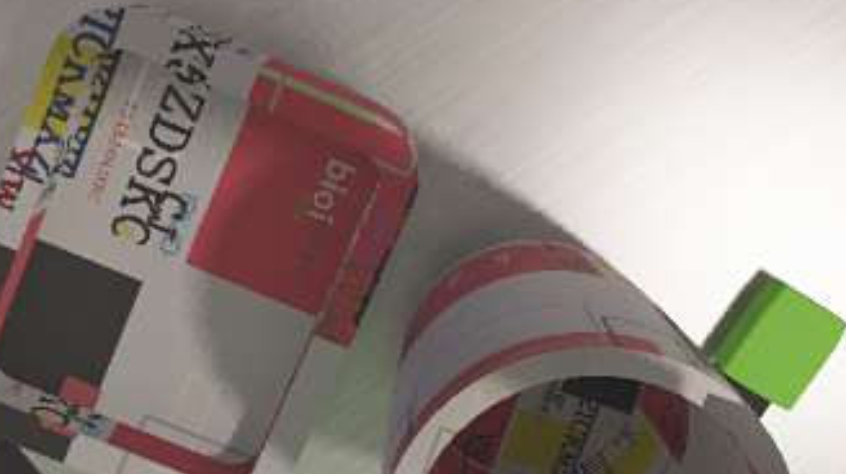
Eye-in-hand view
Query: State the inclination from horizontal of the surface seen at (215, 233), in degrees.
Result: 0
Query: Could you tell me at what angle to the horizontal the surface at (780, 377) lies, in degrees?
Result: 0
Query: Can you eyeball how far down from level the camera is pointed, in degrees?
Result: 76
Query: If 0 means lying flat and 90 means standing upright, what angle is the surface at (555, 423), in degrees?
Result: 0
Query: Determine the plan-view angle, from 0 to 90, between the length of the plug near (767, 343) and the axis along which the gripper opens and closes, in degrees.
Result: 59
